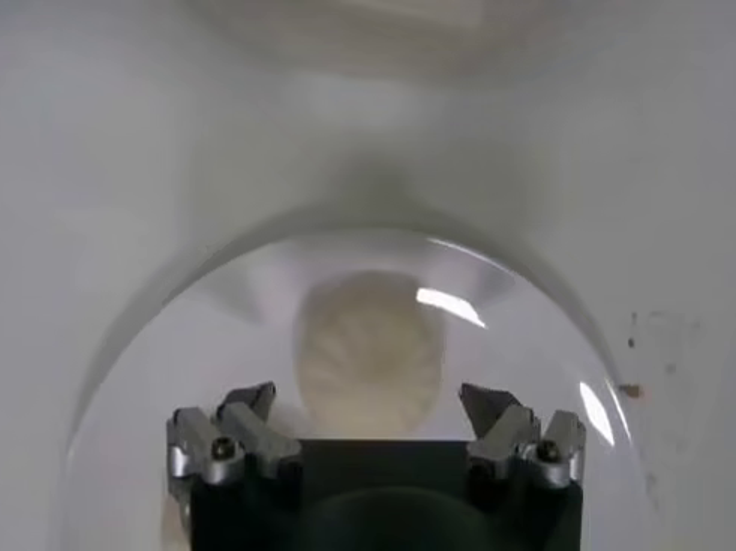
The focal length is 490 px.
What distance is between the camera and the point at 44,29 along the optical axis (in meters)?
0.260

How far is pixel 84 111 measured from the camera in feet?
0.859

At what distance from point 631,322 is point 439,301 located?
0.127m

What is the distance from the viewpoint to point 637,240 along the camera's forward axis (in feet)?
1.022

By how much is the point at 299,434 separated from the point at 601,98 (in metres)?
0.274

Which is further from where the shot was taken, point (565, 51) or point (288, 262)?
point (565, 51)

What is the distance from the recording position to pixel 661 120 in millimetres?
317

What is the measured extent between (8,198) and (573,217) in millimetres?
323

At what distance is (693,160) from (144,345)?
0.349m

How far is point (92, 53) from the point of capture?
264 mm

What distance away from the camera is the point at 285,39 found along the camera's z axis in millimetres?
281

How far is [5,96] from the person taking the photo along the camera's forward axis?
0.256 meters

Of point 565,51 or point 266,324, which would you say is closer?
point 266,324

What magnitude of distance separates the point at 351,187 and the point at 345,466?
6.75 inches

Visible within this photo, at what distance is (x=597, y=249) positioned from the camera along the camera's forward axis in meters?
0.307

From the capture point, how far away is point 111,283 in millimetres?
260

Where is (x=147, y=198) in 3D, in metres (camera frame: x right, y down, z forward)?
(-0.122, -0.043, 0.265)

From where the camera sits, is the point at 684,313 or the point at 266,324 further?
the point at 684,313

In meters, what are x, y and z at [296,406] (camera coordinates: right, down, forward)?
(-0.040, 0.072, 0.268)

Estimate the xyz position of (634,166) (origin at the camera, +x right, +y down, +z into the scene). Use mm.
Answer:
(166, -68, 313)

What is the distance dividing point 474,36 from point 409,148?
0.082 meters
